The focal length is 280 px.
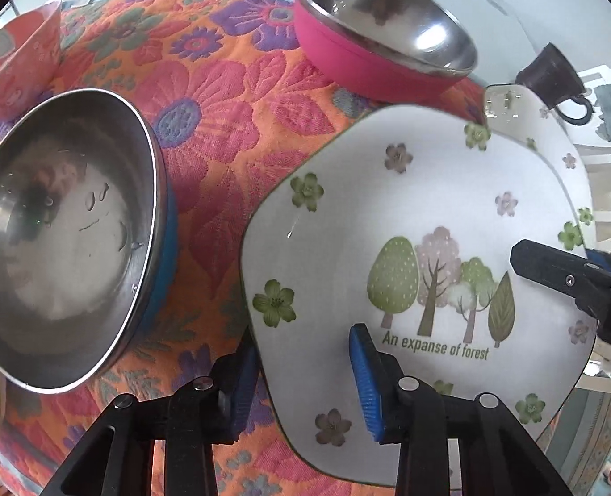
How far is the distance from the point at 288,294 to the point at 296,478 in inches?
4.25

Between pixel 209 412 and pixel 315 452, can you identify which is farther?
pixel 315 452

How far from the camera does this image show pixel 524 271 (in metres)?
0.101

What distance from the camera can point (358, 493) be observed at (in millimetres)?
109

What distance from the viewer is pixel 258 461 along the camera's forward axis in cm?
11.0

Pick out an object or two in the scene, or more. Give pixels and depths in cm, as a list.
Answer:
- forest plate (397,212): 11.9 cm

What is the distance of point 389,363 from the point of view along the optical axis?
0.083 m

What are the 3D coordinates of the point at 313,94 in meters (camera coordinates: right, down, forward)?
(0.004, -0.085, 0.135)

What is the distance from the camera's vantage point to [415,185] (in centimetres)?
11.9

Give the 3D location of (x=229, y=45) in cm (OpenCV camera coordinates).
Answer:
(-4.7, -12.7, 13.3)

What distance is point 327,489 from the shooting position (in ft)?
0.362

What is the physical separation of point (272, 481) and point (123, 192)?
173mm

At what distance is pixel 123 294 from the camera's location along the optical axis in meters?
0.108

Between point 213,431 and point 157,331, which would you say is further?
point 157,331

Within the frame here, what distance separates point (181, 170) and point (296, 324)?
0.297ft

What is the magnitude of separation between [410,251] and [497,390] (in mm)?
86

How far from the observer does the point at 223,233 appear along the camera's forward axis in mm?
122

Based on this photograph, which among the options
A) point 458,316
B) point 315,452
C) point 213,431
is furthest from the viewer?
point 458,316
